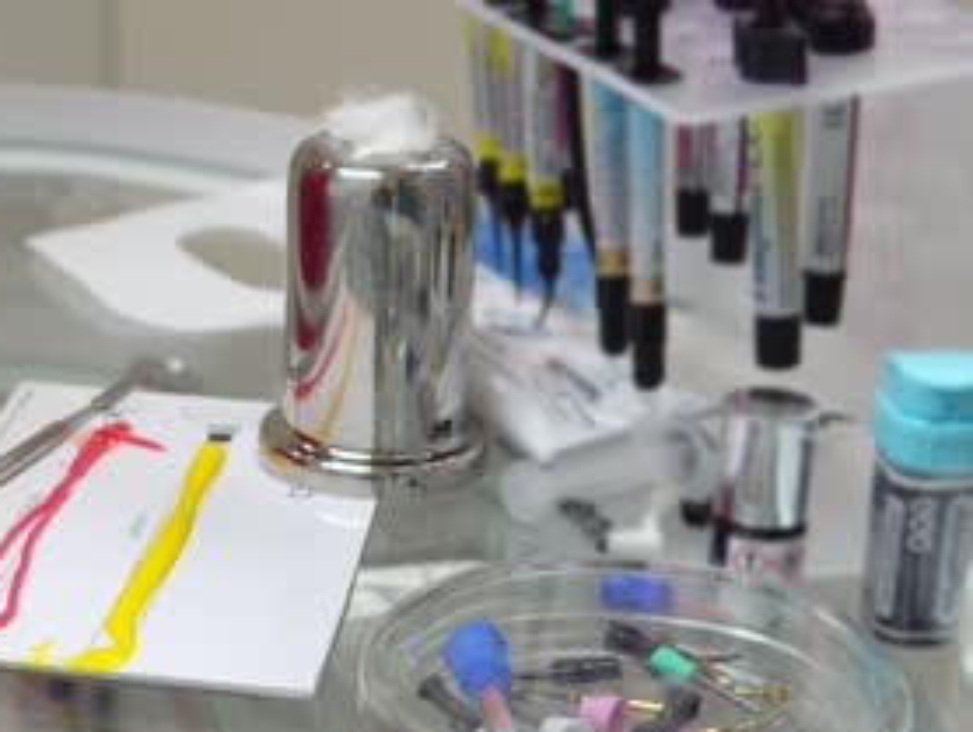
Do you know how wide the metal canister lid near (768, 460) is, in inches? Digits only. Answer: 0.7
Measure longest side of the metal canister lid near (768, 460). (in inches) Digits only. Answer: 1.1
